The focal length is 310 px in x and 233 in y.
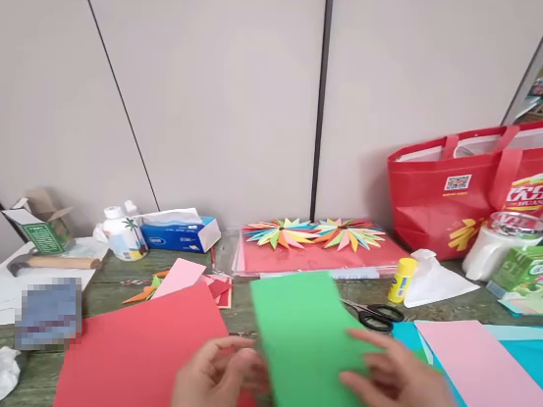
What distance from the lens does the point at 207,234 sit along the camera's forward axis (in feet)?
2.06

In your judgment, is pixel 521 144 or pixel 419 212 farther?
pixel 521 144

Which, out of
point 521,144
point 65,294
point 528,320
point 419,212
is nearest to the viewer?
point 528,320

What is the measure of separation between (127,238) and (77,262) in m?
0.11

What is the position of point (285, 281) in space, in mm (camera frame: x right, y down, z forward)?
(15, 111, 317)

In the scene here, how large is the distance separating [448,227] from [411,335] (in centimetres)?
27.6

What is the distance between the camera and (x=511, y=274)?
451 millimetres

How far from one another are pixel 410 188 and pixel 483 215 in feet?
0.48

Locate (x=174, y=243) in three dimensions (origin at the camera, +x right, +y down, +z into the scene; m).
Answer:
(-0.199, 0.112, 0.626)

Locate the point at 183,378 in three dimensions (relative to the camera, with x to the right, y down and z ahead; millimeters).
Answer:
(-72, 188, 220)

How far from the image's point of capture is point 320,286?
0.31 metres

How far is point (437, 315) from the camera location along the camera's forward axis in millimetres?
432

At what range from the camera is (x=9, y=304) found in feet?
1.51

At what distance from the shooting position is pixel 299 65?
0.68m

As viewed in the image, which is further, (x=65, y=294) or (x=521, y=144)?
(x=521, y=144)

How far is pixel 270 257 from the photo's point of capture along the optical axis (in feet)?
1.88

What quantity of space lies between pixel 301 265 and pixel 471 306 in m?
0.28

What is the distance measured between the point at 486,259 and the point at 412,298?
14.4 cm

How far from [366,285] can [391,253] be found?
11.3 cm

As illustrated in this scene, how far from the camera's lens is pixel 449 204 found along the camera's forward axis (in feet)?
1.83

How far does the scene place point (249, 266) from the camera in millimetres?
548

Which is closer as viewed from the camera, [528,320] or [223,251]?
[528,320]

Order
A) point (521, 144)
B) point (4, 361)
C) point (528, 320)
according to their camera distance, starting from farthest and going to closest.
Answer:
point (521, 144) → point (528, 320) → point (4, 361)
